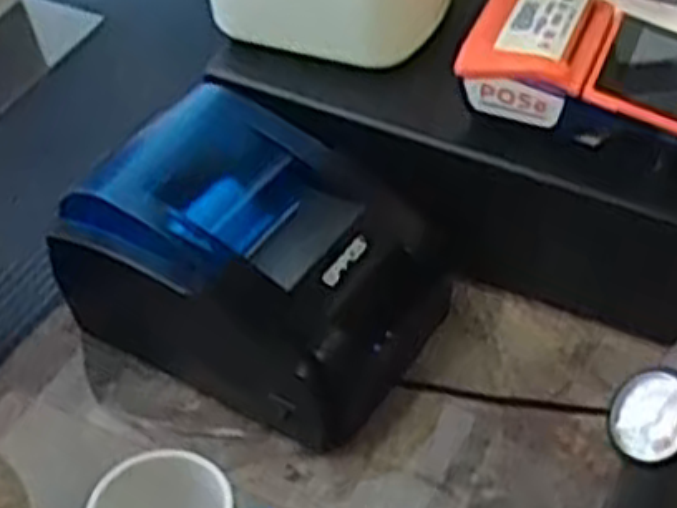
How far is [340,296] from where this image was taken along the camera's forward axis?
55.9cm

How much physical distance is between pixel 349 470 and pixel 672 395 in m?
0.220

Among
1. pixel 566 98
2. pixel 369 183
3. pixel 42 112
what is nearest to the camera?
pixel 566 98

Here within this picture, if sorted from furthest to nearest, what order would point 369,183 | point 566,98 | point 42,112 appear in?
point 42,112 → point 369,183 → point 566,98

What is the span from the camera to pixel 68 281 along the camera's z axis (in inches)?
23.95

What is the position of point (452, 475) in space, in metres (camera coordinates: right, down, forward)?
(0.058, 0.114, 0.579)

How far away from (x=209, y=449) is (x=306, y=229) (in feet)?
0.417

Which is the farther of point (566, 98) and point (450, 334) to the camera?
point (450, 334)

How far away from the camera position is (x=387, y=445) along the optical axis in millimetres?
591

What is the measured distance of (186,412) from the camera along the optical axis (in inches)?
23.89

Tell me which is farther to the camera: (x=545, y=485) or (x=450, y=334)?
(x=450, y=334)

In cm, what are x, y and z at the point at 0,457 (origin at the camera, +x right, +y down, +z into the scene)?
(-17.3, 10.4, 59.5)

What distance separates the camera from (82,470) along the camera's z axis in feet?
1.922

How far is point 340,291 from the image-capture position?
562 millimetres

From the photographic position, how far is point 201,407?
607 mm

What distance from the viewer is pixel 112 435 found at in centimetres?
60.0

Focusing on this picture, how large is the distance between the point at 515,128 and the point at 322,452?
0.641 feet

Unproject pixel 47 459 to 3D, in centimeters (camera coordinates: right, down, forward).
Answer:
(-14.9, 10.5, 59.3)

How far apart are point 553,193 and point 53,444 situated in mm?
290

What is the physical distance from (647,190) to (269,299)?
0.199 m

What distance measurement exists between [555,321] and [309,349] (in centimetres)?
16.8

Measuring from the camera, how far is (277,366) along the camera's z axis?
0.557 m

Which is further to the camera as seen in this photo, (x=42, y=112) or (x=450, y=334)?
(x=42, y=112)
